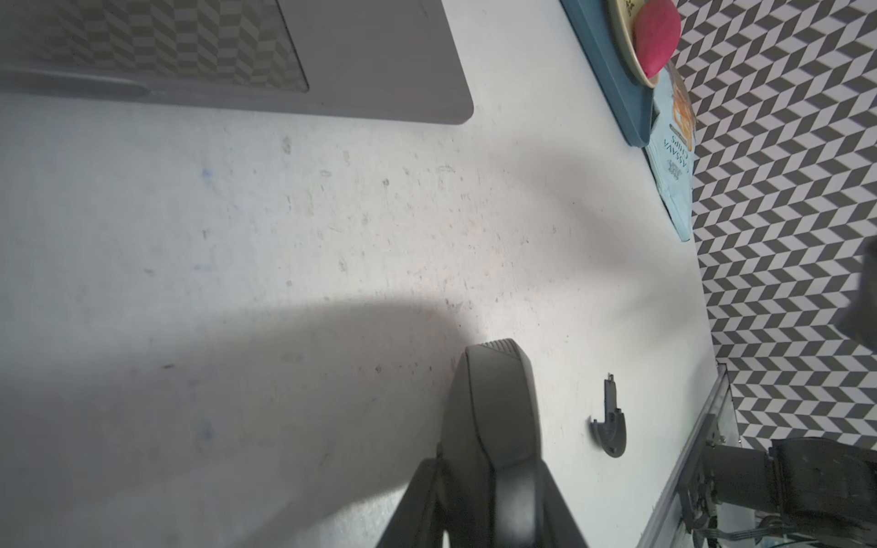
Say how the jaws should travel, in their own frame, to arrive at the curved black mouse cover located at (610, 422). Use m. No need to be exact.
0.12 right, 0.10 down, 0.10 forward
